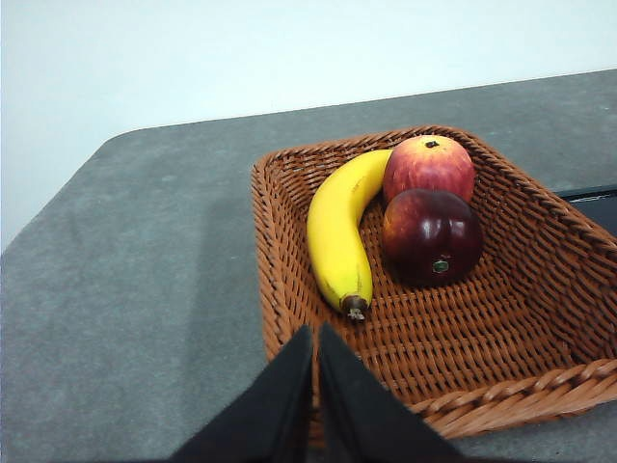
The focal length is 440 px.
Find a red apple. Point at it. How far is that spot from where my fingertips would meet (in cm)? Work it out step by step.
Where the fingertips would meet: at (319, 337), depth ~ 12.3 cm
Red apple: at (425, 161), depth ~ 31.8 cm
Ahead = object depth - fingertip depth = 31.8 - 12.3 = 19.5 cm
Right of the fingertips ~ 7.9 cm
Down from the fingertips ~ -8.1 cm
Distance = sqrt(ahead**2 + right**2 + down**2) = sqrt(19.5**2 + 7.9**2 + (-8.1)**2) = 22.5 cm
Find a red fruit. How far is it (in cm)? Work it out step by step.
Location: (434, 241)
Opposite edges: (383, 237), (482, 237)
Size in pixels = 482 - 383 = 99 px
Real size ~ 6.2 cm
Distance = focal length * real size / size in pixels = 440 * 6.2 / 99 = 27.6 cm
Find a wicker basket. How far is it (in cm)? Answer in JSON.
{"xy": [508, 346], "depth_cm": 25.3}
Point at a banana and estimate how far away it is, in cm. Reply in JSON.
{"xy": [339, 260], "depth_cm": 26.8}
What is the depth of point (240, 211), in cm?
43.2
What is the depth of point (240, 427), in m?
0.074
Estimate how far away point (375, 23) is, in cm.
64.4
